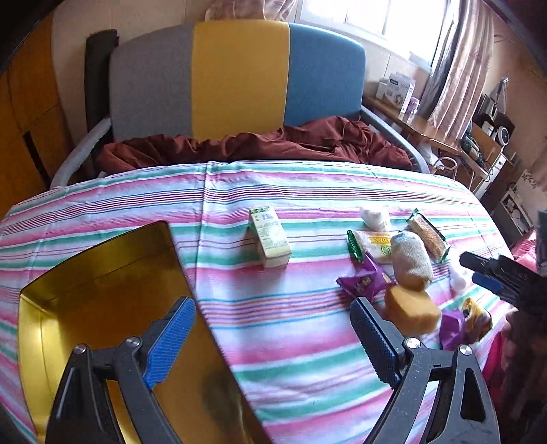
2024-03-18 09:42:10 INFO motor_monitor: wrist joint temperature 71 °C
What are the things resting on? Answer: They are on a surface covered with a striped cloth.
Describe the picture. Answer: Black gripper fingers reach over a striped cloth holding a small carton, a pile of assorted small items and a large brownish-yellow bin, with a chair behind.
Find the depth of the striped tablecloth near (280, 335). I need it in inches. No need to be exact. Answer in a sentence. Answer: The camera depth at the striped tablecloth near (280, 335) is 8 inches.
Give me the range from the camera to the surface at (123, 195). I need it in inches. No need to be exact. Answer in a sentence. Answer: The surface at (123, 195) is at a depth of 12 inches.
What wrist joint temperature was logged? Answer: The logged wrist joint temperature was 71 °C.
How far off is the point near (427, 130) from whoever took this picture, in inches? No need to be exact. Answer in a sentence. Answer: From the viewpoint of this photo, the point near (427, 130) is 32 inches away.
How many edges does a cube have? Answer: A cube has 12 edges.
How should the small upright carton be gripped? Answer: Gently by its sides, without crushing it.
